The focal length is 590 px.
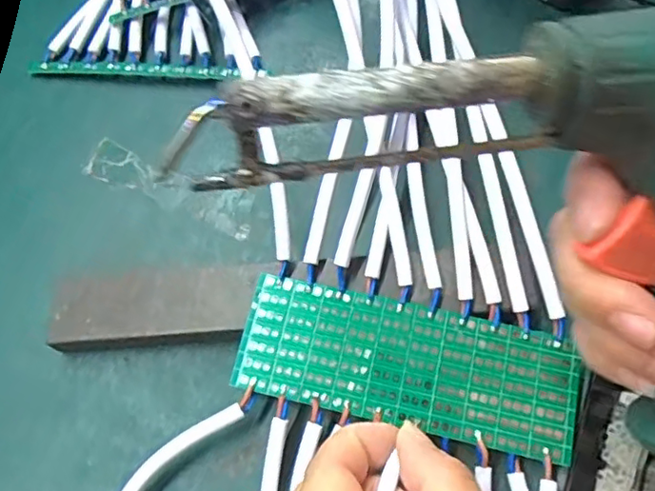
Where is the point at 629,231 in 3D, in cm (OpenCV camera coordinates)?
(8.7, -0.4, 16.9)

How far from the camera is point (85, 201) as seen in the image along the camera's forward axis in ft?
0.944

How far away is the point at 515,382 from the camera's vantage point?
23.0 centimetres

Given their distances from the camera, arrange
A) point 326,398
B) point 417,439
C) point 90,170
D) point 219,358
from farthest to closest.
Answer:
point 90,170 → point 219,358 → point 326,398 → point 417,439

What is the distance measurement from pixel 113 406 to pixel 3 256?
95 mm

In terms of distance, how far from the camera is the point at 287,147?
0.293 metres

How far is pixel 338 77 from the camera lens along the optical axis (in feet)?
0.490

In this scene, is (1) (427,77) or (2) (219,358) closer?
(1) (427,77)

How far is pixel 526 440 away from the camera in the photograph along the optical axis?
8.79 inches

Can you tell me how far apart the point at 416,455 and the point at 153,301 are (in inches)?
4.90

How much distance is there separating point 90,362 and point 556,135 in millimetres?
208

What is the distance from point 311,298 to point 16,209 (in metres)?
0.157

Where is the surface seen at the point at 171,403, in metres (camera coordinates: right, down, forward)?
(-0.066, 0.067, 0.248)

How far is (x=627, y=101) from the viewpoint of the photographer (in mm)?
148

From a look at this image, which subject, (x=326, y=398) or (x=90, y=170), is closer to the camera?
(x=326, y=398)

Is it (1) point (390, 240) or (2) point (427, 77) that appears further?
(1) point (390, 240)

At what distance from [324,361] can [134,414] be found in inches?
3.33

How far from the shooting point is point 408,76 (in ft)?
0.492

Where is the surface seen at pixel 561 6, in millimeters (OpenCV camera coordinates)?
(125, -129, 316)

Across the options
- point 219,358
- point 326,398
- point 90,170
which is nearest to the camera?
point 326,398

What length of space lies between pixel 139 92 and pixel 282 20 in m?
0.088

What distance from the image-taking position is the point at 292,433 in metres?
0.234

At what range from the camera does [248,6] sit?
0.328m
